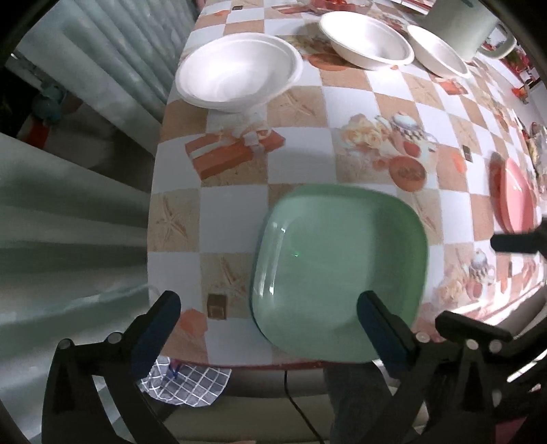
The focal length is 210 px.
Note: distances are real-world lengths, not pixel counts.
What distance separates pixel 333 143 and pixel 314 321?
157 mm

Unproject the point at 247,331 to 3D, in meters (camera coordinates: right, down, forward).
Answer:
(-0.020, 0.090, 0.175)

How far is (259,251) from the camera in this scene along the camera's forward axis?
173 millimetres

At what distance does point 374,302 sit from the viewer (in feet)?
0.27

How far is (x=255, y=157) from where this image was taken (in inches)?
7.01

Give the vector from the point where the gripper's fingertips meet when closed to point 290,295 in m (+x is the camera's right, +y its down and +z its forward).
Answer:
(0.018, 0.018, 0.039)

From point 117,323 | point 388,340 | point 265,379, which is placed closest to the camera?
point 388,340

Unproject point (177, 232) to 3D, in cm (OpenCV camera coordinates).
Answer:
(-8.5, 0.0, 18.3)

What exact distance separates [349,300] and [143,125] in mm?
830

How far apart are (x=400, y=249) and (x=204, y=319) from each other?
19.0 centimetres

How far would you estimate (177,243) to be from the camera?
0.18 meters

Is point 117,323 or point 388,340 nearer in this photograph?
point 388,340

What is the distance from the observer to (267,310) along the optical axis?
0.550 ft

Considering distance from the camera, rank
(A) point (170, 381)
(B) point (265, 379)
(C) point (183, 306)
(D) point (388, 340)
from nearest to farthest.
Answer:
(D) point (388, 340), (C) point (183, 306), (A) point (170, 381), (B) point (265, 379)

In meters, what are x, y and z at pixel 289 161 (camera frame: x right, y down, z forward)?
(0.018, -0.063, 0.175)

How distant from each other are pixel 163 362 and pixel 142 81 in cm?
93.8

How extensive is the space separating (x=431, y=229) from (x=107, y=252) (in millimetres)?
648

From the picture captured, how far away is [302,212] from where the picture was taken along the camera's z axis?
17.2cm

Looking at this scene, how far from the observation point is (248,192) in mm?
178

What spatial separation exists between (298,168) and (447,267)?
18.4cm

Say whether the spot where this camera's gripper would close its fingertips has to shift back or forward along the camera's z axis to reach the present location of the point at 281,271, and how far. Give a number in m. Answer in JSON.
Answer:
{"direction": "forward", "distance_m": 0.041}

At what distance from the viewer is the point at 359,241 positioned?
167 millimetres

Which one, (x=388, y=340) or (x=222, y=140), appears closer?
(x=388, y=340)

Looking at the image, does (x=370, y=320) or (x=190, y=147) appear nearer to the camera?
(x=370, y=320)

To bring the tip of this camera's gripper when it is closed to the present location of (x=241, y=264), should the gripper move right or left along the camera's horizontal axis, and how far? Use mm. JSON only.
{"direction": "left", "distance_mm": 23}

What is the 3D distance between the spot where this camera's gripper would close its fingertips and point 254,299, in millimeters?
44

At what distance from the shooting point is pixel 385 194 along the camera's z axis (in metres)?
0.16
